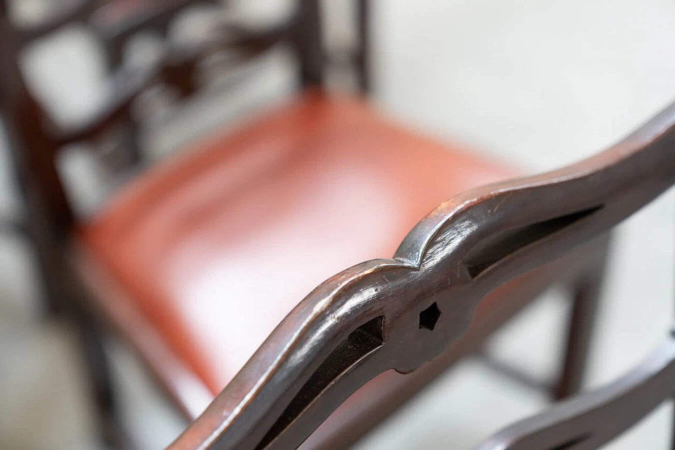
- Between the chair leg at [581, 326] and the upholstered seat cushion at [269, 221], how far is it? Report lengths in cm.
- About 40.8 cm.
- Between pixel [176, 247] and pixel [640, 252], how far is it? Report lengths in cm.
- About 85.0 cm.
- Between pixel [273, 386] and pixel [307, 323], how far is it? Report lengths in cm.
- About 5.0 cm.
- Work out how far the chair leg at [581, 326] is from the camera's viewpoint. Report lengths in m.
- About 1.325 m.
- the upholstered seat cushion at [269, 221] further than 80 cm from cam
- Yep.
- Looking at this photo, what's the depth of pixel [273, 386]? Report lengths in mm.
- About 743 mm.
